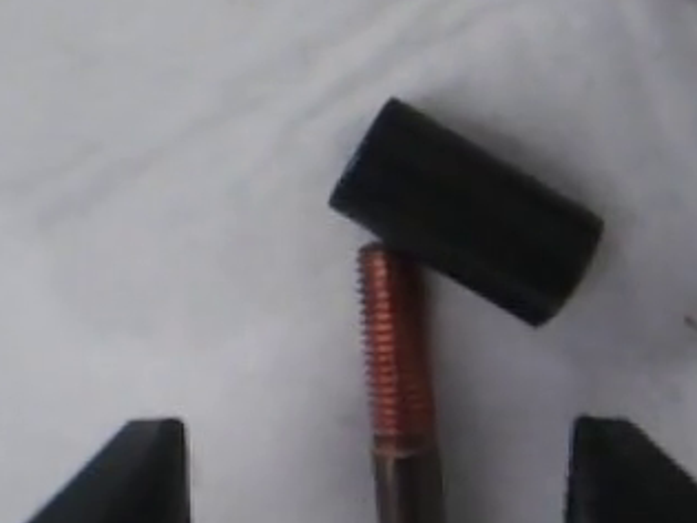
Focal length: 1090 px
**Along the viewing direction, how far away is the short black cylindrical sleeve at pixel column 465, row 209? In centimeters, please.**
Somewhere near 14.1 cm.

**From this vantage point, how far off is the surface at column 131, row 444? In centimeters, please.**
10.9 cm.

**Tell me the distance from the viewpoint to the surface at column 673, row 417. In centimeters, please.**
15.5 cm, roughly.

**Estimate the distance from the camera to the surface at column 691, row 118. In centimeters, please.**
It's about 14.7 cm away.

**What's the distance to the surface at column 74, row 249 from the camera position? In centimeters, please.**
I'd estimate 15.7 cm.

